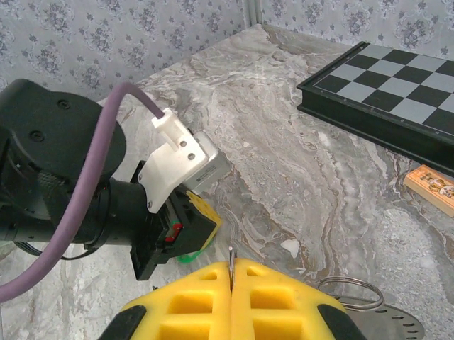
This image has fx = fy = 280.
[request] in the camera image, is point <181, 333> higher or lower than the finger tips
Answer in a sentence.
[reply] In the camera image, point <181, 333> appears lower than the finger tips.
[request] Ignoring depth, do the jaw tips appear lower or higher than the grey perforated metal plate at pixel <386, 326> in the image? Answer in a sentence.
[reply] In the image, the jaw tips appear higher than the grey perforated metal plate at pixel <386, 326>.
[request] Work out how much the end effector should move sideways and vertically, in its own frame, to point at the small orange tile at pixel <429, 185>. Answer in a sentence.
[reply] The sideways and vertical offset from the gripper's axis to the small orange tile at pixel <429, 185> is 22.1 cm to the right and 7.2 cm down.
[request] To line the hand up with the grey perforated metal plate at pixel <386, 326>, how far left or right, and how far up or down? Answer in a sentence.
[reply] Along its own axes, the gripper should go toward the grey perforated metal plate at pixel <386, 326> by 12.8 cm to the right and 13.8 cm down.
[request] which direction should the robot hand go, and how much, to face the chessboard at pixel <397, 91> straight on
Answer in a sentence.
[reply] In the wrist camera view, aligning the jaws with the chessboard at pixel <397, 91> takes a move of 23.5 cm to the right and 0.8 cm up.
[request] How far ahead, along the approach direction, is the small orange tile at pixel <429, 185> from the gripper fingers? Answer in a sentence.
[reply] Along the gripper's pointing direction, the small orange tile at pixel <429, 185> lies ahead of the fingertips by 19.5 cm.
